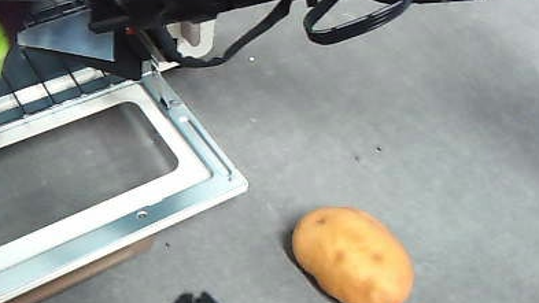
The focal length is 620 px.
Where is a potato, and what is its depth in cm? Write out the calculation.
Position in the image: (355, 259)
Edge pixels: (324, 289), (385, 228)
Size in the image = sqrt((385 - 324)^2 + (289 - 228)^2) = 86 px
True size ≈ 6.2 cm
Distance from the camera = focal length * true size / size in the image = 620 * 6.2 / 86 = 44.7 cm
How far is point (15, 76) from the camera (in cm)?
51.3
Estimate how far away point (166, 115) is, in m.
0.52
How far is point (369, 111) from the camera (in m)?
0.59
